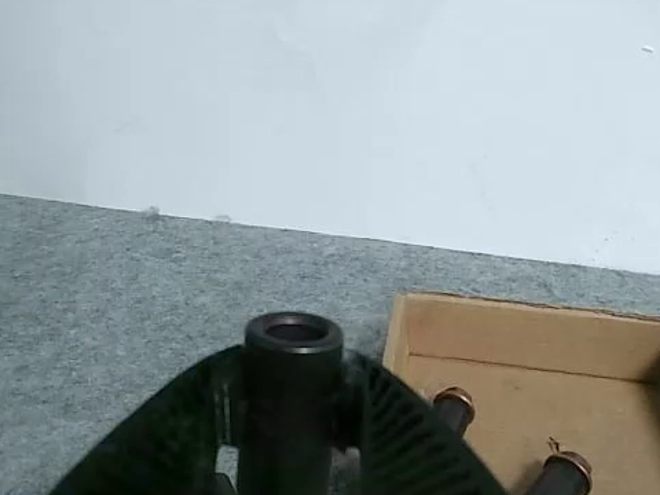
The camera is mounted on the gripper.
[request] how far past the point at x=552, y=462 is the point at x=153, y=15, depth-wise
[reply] 16.4 centimetres
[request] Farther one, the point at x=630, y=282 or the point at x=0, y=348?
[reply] the point at x=630, y=282
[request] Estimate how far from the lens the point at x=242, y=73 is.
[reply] 43.6 centimetres
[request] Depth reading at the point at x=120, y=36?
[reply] 43.9 centimetres
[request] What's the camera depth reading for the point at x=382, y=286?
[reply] 41.6 centimetres
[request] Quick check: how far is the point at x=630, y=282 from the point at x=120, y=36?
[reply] 39.6 centimetres
